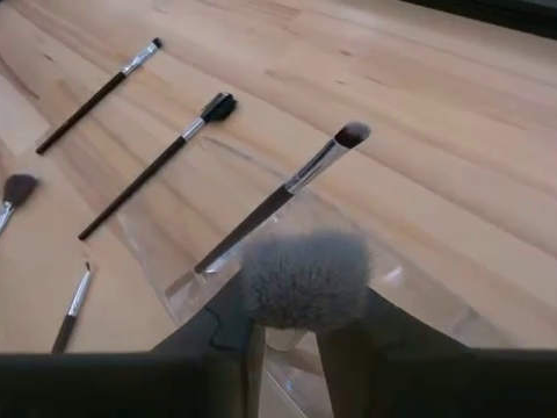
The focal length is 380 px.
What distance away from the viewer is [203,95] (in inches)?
11.80

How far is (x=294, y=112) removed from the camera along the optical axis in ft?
0.885

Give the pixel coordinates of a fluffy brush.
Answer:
(305, 279)

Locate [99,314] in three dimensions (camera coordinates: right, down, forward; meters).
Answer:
(-0.113, 0.066, 0.229)

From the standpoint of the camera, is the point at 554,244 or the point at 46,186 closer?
the point at 554,244

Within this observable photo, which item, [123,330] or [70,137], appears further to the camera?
[70,137]

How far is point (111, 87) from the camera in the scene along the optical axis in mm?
332

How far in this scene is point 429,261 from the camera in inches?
7.88

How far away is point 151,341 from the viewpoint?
213mm

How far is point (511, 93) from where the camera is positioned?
237mm

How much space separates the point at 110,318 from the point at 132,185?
0.315 feet

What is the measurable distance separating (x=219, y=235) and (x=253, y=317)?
0.557ft

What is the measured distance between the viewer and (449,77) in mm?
253

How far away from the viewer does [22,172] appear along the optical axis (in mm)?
311

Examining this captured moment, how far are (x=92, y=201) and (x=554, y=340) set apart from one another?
28.8cm

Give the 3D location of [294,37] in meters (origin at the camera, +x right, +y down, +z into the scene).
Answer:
(0.012, -0.139, 0.306)

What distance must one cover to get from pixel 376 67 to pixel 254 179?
0.119 m

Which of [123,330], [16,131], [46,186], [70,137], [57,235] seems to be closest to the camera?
[123,330]
